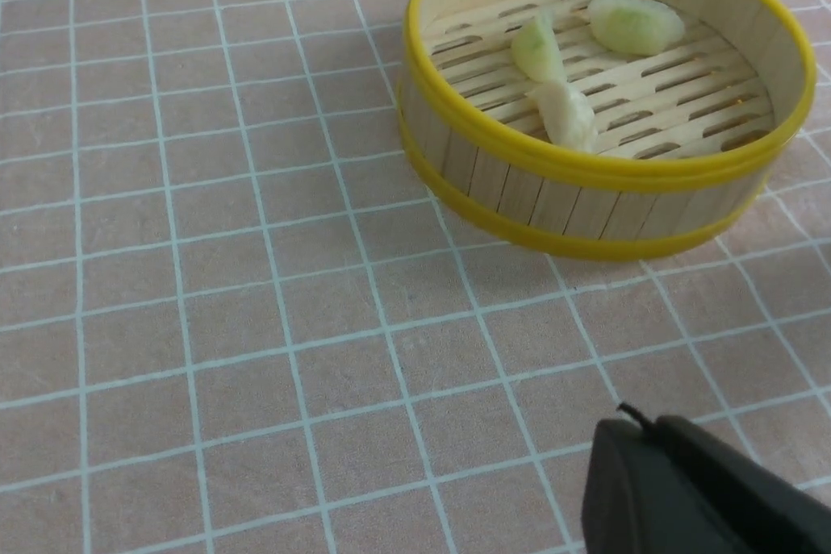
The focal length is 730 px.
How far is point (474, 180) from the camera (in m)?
0.380
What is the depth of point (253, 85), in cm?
46.0
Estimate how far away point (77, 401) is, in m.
0.333
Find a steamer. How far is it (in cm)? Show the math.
Location: (606, 209)
Endpoints: (399, 126), (802, 126)
Span in the image = 802 − 399 = 403 px
Actual span ≈ 20.4 cm
Distance from the camera = focal length × actual span ÷ span in the image = 730 × 20.4 ÷ 403 = 37.0 cm
